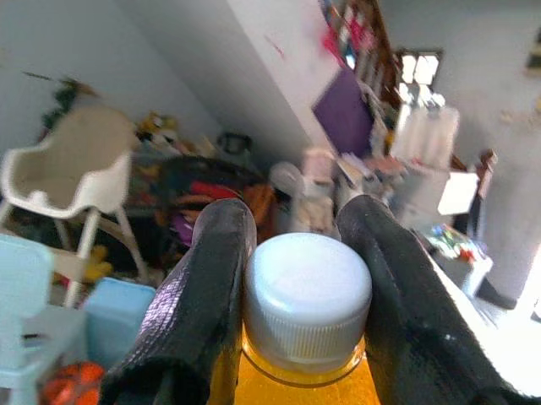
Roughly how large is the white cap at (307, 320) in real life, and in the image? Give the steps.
Real size ≈ 3.0 cm
Opposite edges: (307, 233), (307, 372)
Size in pixels = 372 - 233 = 139 px
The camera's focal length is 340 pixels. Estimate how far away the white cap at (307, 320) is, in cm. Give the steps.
Depth = focal length * real size / size in pixels = 340 * 3.0 / 139 = 7.3 cm
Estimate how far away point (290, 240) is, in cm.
8.0
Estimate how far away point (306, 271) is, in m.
0.072
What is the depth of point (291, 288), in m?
0.067
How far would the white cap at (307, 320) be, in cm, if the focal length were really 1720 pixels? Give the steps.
Depth = focal length * real size / size in pixels = 1720 * 3.0 / 139 = 37.1 cm
